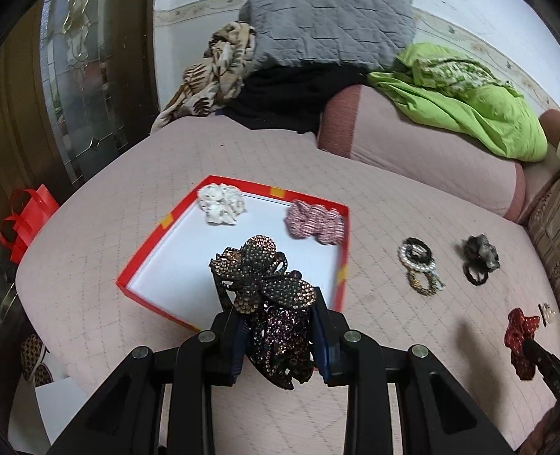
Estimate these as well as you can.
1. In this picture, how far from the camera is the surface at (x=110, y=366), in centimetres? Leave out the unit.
16.9
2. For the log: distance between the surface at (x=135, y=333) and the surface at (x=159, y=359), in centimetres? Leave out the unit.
20.8
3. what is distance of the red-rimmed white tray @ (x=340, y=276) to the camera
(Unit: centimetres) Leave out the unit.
28.0
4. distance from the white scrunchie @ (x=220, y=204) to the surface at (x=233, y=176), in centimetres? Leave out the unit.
15.3
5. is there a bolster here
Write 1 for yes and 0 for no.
1
